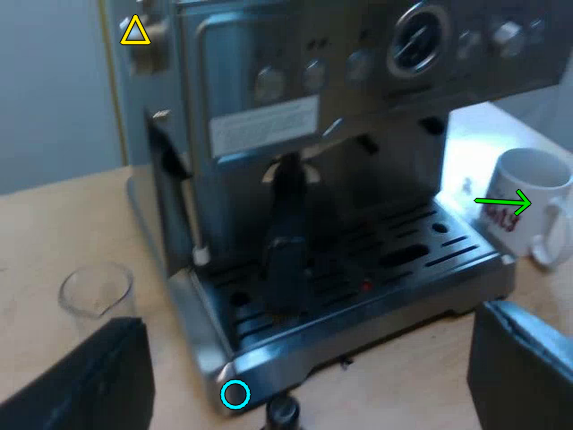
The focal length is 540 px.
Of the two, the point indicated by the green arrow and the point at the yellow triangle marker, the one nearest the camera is the point at the yellow triangle marker.
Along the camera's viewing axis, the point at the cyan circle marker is 43.8 cm out.
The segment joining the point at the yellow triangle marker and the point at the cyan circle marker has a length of 28.0 cm.
